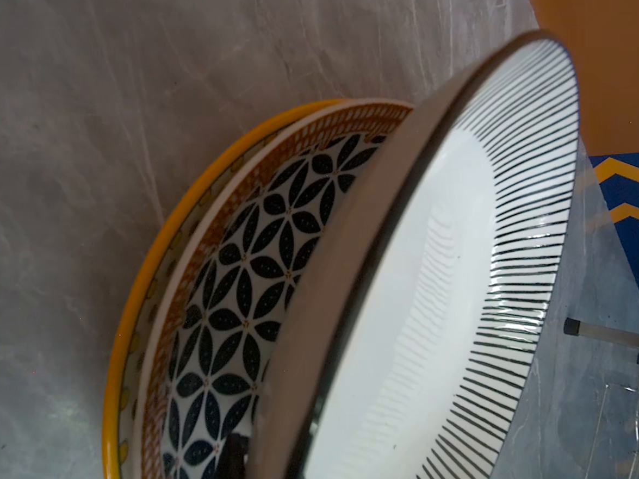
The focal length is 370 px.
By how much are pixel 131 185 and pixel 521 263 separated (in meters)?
0.183

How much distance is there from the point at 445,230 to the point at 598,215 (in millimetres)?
373

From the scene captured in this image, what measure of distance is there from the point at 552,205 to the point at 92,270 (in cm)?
19.6

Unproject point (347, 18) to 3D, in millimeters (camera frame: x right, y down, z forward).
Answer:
(12, -103, 188)

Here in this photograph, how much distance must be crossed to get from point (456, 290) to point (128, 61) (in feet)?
0.572

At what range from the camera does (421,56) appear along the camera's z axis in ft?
0.750

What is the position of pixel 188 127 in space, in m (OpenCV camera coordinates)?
(-0.052, -0.041, 0.136)

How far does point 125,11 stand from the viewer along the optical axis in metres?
0.119

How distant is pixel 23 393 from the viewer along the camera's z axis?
0.106 metres

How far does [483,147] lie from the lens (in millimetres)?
156

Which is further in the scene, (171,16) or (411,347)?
(411,347)

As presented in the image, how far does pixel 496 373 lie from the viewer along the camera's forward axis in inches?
8.20

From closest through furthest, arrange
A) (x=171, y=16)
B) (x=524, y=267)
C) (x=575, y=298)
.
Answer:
(x=171, y=16), (x=524, y=267), (x=575, y=298)

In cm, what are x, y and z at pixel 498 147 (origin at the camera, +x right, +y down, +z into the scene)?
(6.9, -3.4, 15.9)

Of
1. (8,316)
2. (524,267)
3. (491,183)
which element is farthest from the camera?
(524,267)

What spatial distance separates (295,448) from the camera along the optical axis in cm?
6.0

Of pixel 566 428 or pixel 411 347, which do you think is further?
pixel 566 428

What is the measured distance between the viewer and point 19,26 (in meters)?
0.099

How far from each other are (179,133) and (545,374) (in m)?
0.415

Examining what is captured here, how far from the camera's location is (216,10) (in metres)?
0.141

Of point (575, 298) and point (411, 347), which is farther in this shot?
point (575, 298)

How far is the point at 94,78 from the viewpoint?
0.372 ft

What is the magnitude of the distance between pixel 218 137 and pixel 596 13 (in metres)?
0.342
